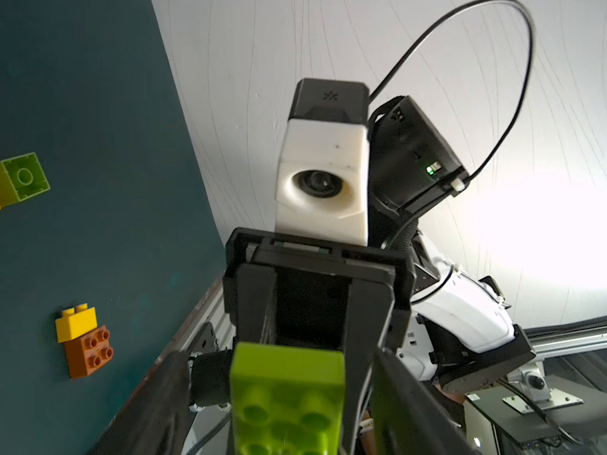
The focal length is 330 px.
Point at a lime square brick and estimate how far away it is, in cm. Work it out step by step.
Pixel: (286, 382)
Edge pixels: (233, 414), (341, 414)
Size in pixels = 341 - 233 = 108 px
Physical size ≈ 2.7 cm
Distance from the camera = focal length × physical size / size in pixels = 330 × 2.7 / 108 = 8.3 cm
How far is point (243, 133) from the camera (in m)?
0.71
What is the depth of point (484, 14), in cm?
64.2
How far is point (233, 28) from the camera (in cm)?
68.8
